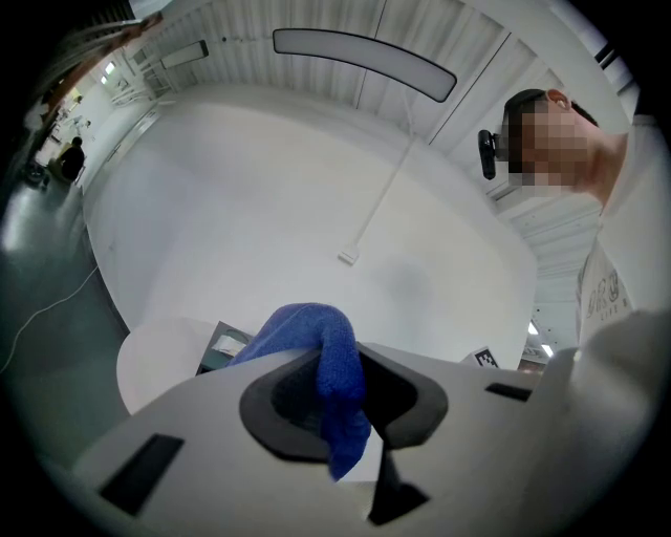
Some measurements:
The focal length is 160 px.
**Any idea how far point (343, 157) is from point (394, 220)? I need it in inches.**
That's roughly 20.7in.

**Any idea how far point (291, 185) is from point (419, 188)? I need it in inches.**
That's roughly 32.4in.

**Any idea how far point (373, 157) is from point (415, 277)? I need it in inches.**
That's roughly 32.4in.

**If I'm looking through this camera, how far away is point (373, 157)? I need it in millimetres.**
It's roughly 929mm from the lens.

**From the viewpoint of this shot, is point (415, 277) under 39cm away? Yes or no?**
no

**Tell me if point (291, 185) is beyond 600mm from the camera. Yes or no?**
yes

